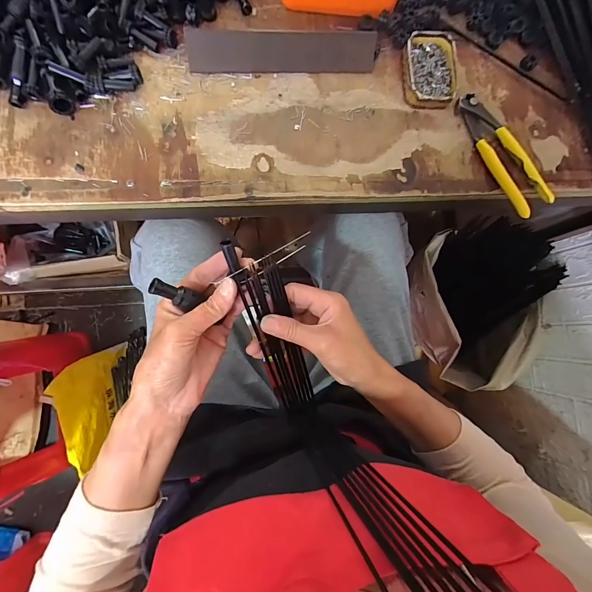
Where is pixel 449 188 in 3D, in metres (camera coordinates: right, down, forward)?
(0.186, -0.131, 0.378)

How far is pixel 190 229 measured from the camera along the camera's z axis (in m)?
0.391

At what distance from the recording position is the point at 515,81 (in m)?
0.403

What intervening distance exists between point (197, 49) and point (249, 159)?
134 mm

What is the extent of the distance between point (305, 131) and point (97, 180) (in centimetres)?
23.8

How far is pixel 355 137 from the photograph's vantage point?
1.235 ft

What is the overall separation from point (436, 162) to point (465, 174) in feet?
0.125

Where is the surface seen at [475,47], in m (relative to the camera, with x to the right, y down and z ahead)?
(0.230, -0.319, 0.400)

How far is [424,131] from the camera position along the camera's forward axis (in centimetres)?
38.3

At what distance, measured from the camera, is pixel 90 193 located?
33.3 cm

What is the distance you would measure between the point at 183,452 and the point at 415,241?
101.9cm

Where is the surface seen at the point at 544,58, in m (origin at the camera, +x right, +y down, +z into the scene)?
(0.319, -0.305, 0.400)

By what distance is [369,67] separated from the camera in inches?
14.99

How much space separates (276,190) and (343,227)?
0.117 metres

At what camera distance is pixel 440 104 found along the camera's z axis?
14.66 inches

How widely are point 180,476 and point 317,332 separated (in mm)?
263

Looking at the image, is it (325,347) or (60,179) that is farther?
(60,179)

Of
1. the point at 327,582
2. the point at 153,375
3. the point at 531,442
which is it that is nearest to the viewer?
the point at 327,582

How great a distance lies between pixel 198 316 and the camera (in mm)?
251

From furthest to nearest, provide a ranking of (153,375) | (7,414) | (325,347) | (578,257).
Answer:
(7,414) > (578,257) > (325,347) > (153,375)

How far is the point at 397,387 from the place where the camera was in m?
0.296

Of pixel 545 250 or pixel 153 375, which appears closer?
pixel 153 375
